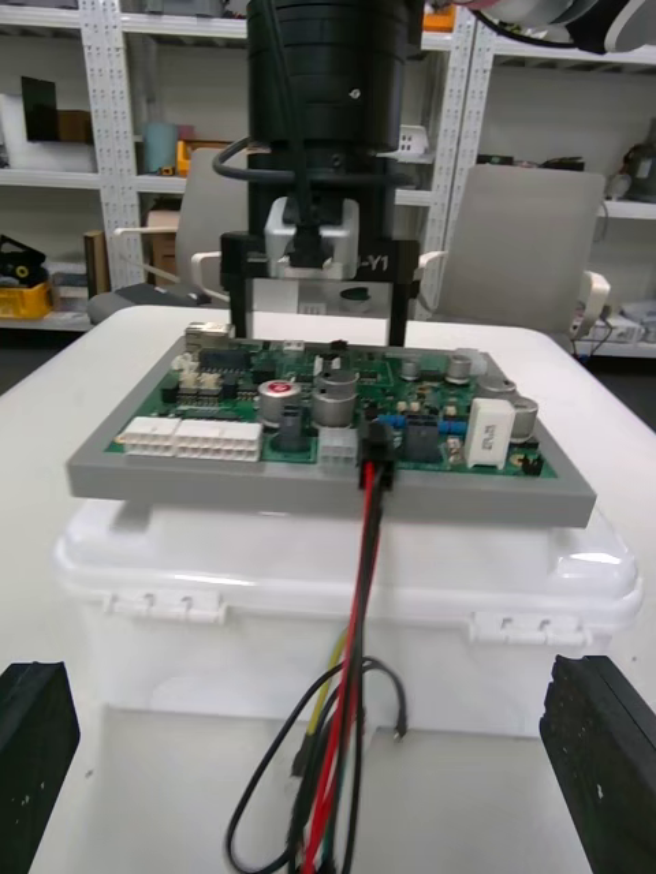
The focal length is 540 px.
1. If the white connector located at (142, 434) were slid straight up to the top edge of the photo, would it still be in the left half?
yes
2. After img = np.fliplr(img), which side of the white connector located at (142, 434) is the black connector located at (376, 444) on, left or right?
left
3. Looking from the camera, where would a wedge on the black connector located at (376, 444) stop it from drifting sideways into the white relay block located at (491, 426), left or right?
right
